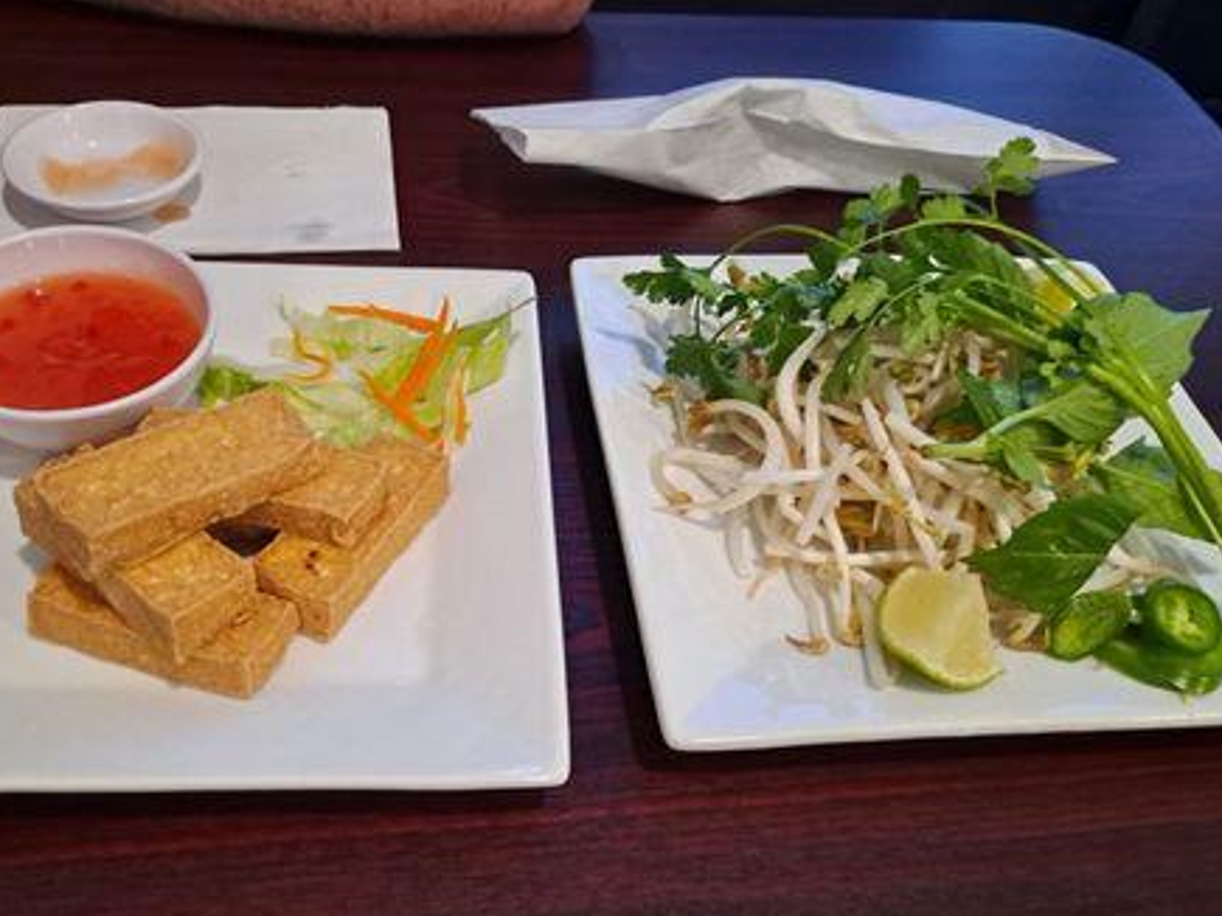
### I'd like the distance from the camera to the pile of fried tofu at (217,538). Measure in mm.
The depth is 460 mm.

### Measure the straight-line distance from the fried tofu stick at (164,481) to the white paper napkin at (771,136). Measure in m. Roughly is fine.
I'd say 0.30 m.

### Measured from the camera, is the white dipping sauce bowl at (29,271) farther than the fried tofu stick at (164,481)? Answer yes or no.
Yes.

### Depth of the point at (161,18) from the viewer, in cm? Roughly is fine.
The depth is 67 cm.

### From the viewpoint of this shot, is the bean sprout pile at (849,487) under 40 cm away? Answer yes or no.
No.

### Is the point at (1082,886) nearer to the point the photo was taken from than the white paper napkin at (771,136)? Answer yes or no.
Yes.

